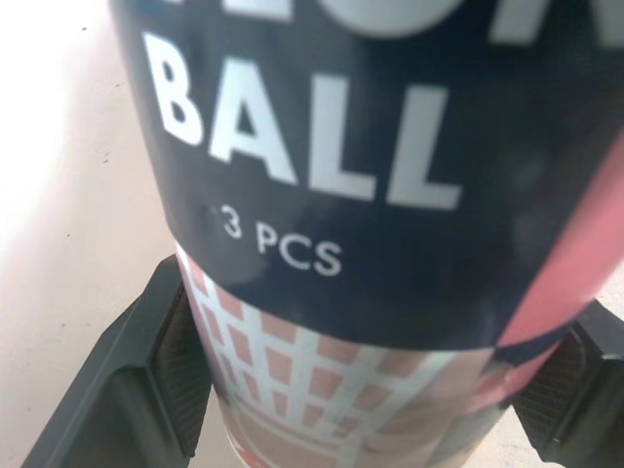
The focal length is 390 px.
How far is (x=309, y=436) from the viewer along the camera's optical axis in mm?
60

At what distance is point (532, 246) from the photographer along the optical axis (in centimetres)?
4.6

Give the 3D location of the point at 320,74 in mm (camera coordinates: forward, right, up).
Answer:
(38, 1, 16)

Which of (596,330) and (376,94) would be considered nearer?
(376,94)

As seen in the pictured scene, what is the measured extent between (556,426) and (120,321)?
0.07 m

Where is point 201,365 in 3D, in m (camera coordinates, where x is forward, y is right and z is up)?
(0.069, -0.020, -0.024)

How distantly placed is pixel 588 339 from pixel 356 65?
0.05 metres

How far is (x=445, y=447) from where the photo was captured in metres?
0.06

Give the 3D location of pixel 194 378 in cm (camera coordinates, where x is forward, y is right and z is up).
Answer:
(6.7, -2.1, -2.5)

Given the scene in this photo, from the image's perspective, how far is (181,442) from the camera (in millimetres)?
64

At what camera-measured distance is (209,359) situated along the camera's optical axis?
0.214 ft

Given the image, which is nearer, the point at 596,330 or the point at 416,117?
the point at 416,117

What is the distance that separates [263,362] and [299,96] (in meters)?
0.04

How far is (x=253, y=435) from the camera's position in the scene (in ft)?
0.22

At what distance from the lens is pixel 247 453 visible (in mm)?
74

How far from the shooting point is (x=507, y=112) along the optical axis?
3.7 centimetres

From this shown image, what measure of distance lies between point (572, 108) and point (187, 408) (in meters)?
0.07

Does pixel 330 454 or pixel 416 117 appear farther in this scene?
pixel 330 454

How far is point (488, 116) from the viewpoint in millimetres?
37
